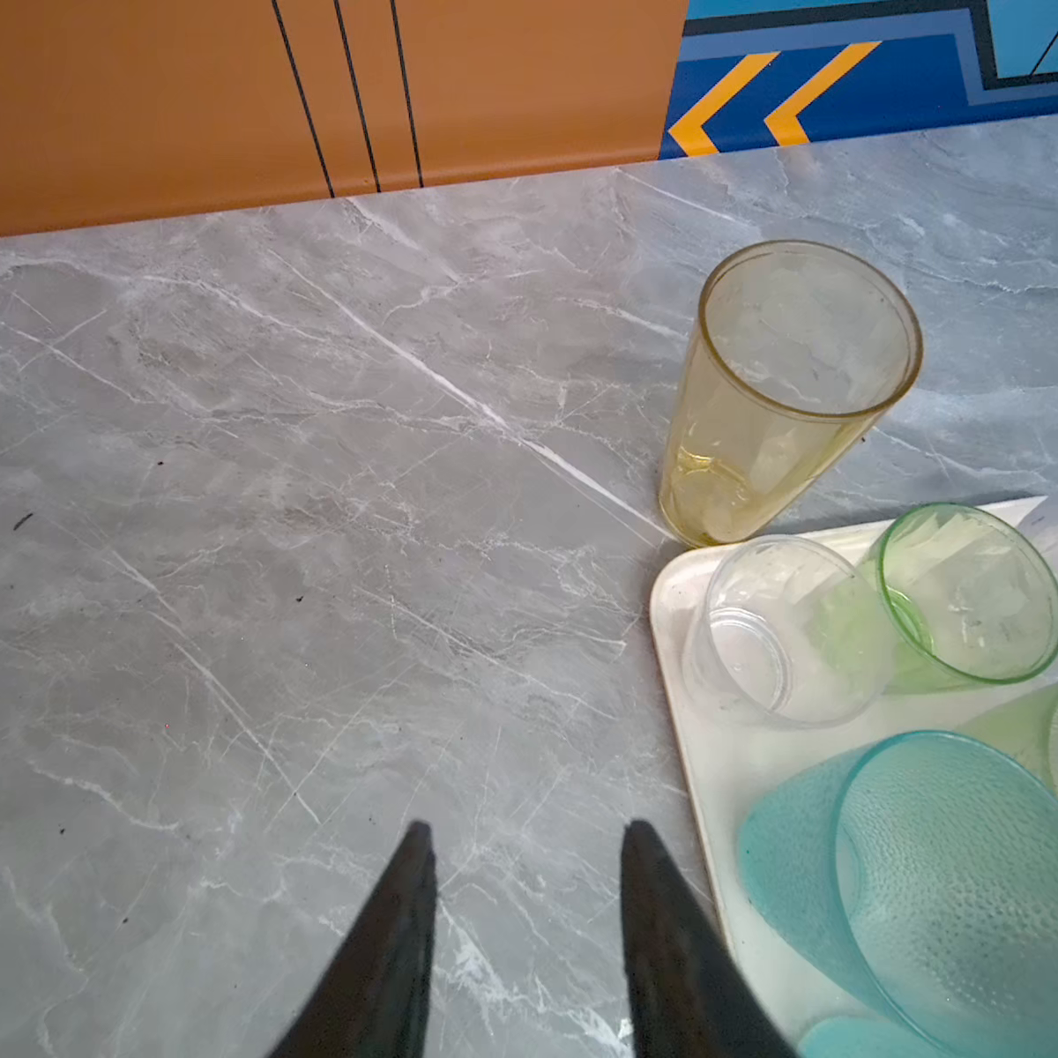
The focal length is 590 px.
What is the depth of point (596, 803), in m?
0.28
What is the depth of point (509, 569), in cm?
33.3
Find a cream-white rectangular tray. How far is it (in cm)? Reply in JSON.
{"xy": [737, 762], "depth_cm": 28.8}
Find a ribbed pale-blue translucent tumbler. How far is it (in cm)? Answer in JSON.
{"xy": [919, 868], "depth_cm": 17.1}
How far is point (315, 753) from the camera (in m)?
0.29
